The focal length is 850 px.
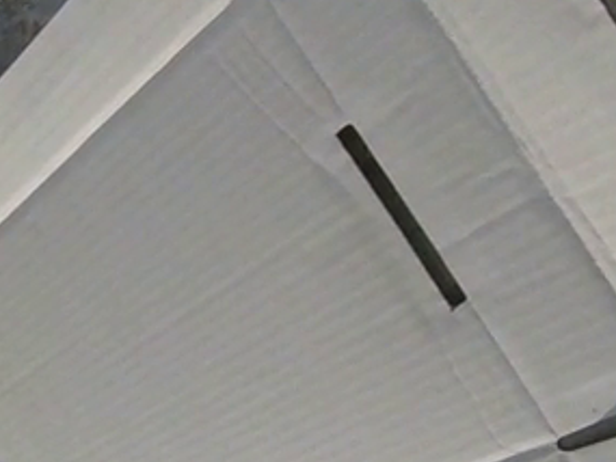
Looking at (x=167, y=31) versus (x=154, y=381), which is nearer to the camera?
(x=167, y=31)

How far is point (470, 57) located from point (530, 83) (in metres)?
0.01

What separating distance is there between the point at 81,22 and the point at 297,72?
7.4 centimetres

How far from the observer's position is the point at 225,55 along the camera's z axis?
0.743 feet

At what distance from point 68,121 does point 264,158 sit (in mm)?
71

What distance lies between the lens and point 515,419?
0.21m

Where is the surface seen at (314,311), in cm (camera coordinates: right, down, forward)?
(0.2, 2.2, 22.9)

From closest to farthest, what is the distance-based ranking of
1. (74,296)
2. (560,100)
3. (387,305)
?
(560,100) < (387,305) < (74,296)

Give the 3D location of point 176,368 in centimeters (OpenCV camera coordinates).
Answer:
(-4.1, 4.3, 25.8)

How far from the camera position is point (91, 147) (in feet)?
0.84

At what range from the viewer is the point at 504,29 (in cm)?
19.0

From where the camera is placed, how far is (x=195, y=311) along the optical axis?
25.0 cm

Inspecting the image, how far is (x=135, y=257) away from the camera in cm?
25.7

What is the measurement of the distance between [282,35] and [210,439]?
0.404 ft

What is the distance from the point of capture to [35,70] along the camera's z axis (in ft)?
0.86

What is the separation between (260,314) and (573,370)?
0.282 ft

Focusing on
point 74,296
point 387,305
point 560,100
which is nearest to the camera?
point 560,100

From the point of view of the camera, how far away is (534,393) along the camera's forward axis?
203 millimetres

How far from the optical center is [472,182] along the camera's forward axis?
0.658ft

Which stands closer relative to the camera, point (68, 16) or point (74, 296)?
point (68, 16)

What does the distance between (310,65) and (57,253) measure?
11.2 cm

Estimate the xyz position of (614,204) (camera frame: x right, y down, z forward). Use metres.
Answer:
(0.066, -0.006, 0.186)
